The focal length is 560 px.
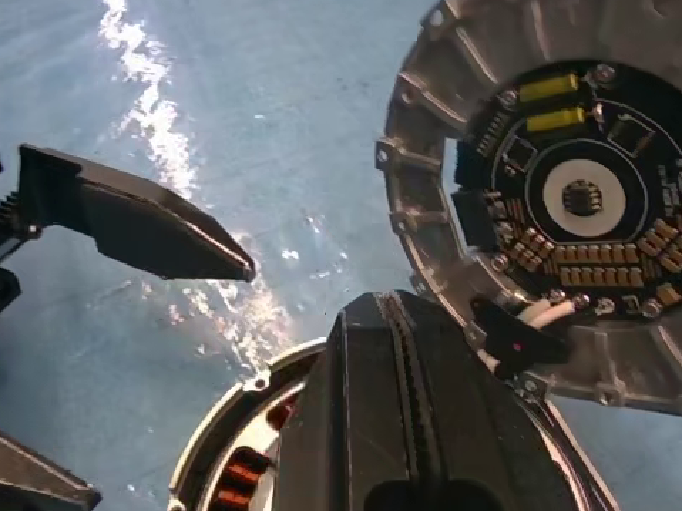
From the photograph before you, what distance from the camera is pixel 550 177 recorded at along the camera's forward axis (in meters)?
0.11

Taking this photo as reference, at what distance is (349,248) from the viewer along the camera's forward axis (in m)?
0.21

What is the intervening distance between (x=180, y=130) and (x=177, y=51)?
0.190 feet

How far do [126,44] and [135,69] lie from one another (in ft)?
0.07

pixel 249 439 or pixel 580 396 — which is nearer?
pixel 580 396

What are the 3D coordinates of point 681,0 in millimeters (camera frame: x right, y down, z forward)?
(51, -38, 83)

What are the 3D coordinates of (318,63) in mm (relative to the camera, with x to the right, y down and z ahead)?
(-11, -95, 273)

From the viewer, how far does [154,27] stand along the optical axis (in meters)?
0.29

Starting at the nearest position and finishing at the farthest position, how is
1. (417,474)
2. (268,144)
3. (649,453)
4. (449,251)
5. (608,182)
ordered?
(417,474) < (608,182) < (449,251) < (649,453) < (268,144)

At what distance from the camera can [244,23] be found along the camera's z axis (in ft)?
0.96

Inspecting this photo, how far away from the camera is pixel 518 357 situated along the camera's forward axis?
4.07 inches

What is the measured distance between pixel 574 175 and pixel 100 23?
0.28 metres

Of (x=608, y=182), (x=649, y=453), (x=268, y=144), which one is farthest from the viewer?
(x=268, y=144)

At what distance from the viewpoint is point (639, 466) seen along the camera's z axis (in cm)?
16.3

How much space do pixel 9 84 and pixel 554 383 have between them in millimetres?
287

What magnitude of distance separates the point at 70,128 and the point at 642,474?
258 millimetres

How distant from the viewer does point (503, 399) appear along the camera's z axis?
0.236 ft

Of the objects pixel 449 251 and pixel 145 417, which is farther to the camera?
pixel 145 417

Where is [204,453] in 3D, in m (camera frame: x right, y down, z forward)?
(-0.036, 0.052, 0.145)

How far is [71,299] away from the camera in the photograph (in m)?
0.20

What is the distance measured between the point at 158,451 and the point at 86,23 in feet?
0.79

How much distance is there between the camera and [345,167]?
234 mm

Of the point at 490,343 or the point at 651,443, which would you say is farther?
the point at 651,443
